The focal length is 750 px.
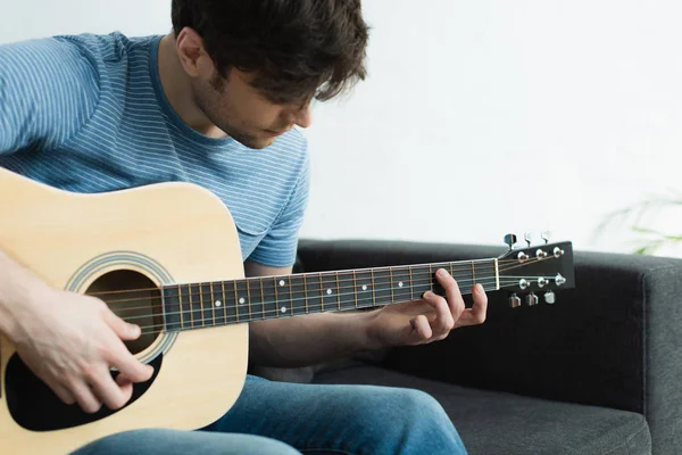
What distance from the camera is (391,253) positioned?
179 centimetres

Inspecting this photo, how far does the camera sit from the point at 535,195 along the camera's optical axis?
89.4 inches

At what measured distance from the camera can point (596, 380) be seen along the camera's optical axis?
1511mm

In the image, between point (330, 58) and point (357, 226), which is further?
point (357, 226)

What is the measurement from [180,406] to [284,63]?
48 centimetres

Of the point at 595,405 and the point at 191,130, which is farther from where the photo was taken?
the point at 595,405

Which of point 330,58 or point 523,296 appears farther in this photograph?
point 523,296

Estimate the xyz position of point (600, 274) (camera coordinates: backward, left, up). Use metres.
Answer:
(-1.49, -0.51, -0.09)

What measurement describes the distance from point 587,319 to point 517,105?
912mm

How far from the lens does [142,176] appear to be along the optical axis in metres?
1.08

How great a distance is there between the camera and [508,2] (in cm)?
222

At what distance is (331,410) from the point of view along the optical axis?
40.5 inches

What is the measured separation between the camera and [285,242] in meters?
1.33

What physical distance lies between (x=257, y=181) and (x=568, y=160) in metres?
1.31

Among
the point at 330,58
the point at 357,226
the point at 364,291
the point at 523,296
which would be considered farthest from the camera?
the point at 357,226

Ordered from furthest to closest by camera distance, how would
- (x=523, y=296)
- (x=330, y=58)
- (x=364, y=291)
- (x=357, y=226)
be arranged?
(x=357, y=226) > (x=523, y=296) > (x=364, y=291) > (x=330, y=58)

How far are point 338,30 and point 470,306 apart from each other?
0.89 meters

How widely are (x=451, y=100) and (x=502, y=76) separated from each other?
17 cm

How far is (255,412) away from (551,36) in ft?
5.22

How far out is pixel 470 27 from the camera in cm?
223

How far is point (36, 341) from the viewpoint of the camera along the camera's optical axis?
0.87 metres

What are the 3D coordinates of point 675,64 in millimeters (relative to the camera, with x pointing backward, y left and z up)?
(-2146, -952, 464)

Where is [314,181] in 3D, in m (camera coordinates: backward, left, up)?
(-2.18, 0.08, 0.13)
